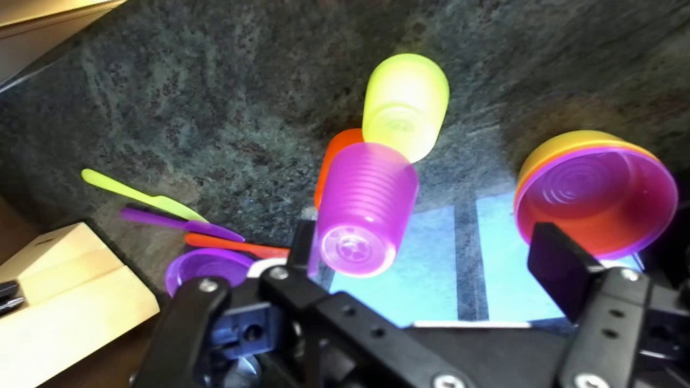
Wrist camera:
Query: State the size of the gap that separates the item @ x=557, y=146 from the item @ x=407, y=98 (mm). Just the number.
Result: 86
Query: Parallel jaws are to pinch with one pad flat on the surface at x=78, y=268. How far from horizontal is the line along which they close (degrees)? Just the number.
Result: 3
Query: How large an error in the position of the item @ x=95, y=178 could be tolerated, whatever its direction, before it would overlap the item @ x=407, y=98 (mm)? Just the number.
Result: 291
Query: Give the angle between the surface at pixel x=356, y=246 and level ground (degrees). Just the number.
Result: 2
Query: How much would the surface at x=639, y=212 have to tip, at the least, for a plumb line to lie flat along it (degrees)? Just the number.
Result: 17
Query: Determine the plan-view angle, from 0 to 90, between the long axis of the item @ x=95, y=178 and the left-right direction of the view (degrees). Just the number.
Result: 17
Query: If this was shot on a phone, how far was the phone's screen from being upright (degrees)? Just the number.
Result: 53
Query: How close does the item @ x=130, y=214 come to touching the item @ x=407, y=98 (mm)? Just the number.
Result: 272
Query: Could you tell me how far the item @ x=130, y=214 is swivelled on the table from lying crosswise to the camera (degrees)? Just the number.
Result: 5
